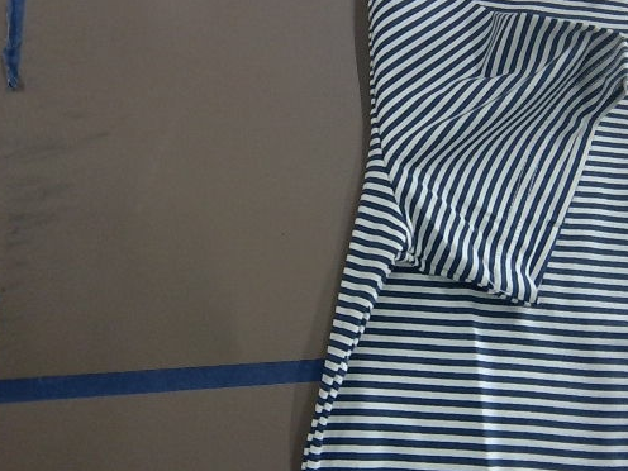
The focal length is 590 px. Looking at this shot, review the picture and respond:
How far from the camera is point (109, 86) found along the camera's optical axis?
11.78 inches

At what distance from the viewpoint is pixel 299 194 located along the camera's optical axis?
0.976ft

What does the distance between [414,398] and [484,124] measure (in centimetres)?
14.6

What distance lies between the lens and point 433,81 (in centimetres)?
32.1

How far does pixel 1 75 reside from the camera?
0.29m

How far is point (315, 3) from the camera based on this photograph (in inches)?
13.01

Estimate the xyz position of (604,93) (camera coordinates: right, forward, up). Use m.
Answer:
(0.158, 0.318, 0.077)

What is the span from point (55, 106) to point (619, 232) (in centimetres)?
29.6

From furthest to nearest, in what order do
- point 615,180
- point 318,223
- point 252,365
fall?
point 615,180
point 318,223
point 252,365

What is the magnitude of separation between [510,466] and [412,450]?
46 millimetres

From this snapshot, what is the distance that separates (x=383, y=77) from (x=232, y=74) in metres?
0.08

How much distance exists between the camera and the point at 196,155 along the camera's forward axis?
0.969 feet

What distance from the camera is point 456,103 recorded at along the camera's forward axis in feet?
1.04

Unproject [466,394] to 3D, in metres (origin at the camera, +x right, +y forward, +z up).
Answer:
(0.071, 0.280, -0.074)

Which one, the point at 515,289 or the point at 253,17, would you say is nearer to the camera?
the point at 515,289

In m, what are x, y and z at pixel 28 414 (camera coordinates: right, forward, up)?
(-0.122, 0.254, -0.077)

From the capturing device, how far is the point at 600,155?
1.049ft

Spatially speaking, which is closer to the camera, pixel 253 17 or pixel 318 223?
pixel 318 223

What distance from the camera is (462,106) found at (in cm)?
31.7

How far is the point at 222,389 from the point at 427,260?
116 millimetres

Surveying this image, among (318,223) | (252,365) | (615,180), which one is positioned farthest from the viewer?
(615,180)

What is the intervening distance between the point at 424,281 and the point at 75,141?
0.19 meters
